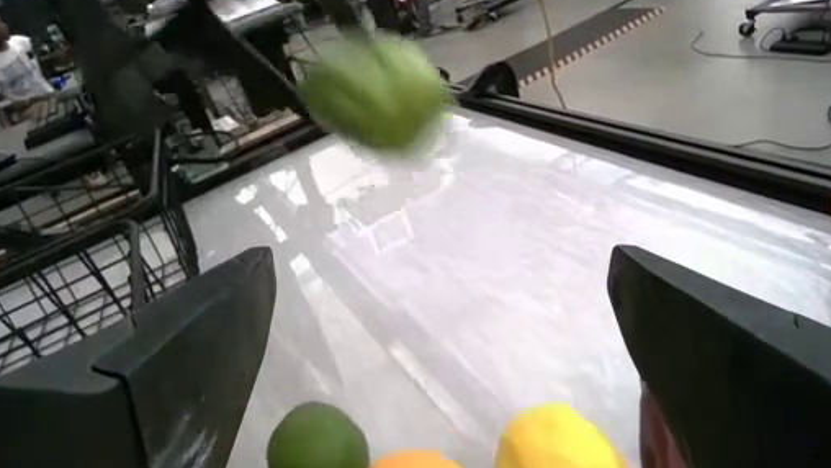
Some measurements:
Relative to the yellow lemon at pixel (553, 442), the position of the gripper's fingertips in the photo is higher.
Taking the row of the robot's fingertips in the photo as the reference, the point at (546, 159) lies above it.
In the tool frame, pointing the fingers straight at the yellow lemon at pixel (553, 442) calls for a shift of 0.050 meters to the right and 0.106 meters down.
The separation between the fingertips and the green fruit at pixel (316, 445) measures 0.166 meters.
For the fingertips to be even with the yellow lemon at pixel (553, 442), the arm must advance 0.055 meters.
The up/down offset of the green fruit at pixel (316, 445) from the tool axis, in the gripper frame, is 0.137 meters down.
